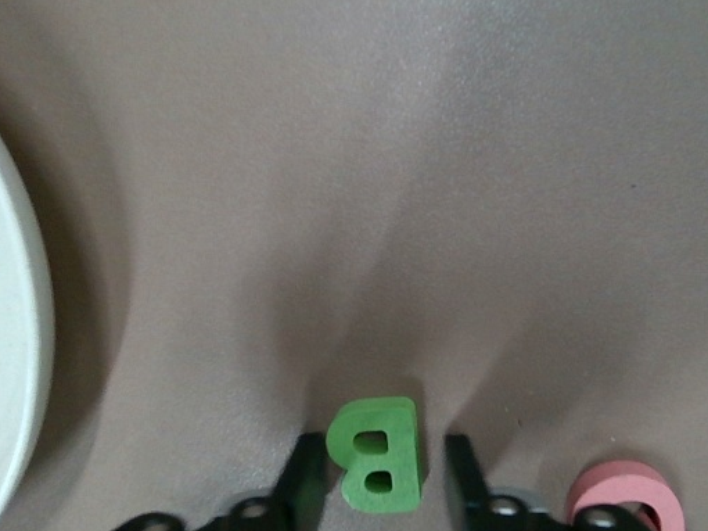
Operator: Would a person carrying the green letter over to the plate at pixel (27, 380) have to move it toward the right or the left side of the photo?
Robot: left
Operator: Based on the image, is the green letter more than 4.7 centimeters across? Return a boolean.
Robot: false
